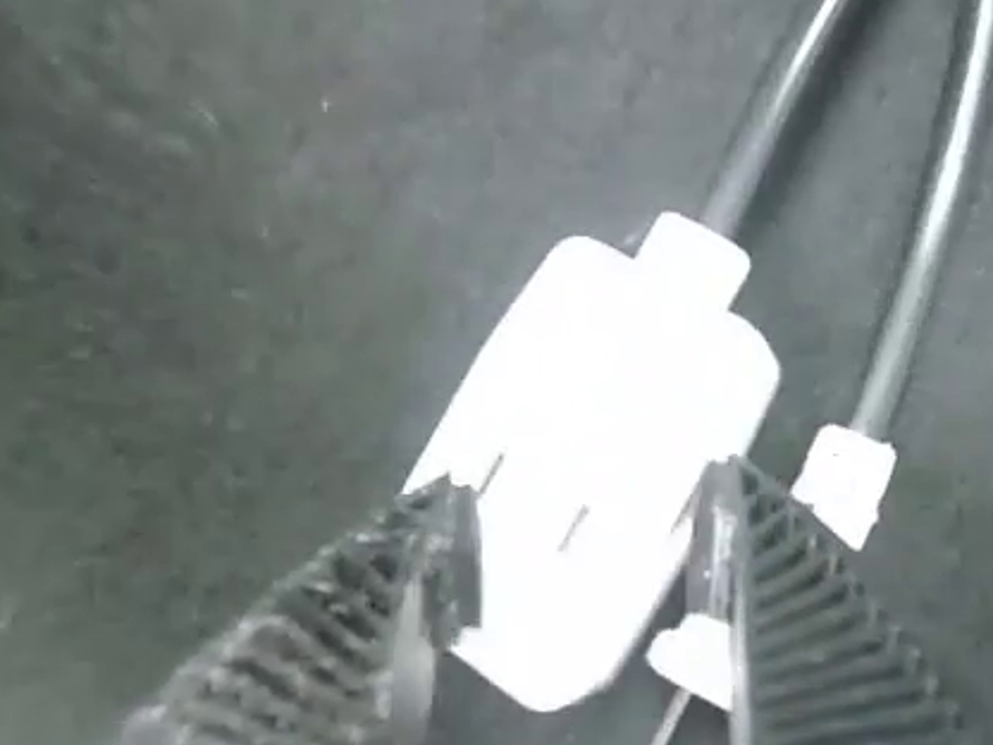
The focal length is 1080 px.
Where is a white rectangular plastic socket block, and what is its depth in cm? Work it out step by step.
Location: (619, 378)
Opposite edges: (467, 660), (708, 231)
Apparent size = √((708 − 467)² + (660 − 231)²) = 492 px
Real size ≈ 5.7 cm
Distance from the camera = focal length × real size ÷ apparent size = 1080 × 5.7 ÷ 492 = 12.5 cm
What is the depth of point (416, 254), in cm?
14.3
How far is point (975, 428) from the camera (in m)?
0.143
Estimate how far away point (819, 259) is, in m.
0.142
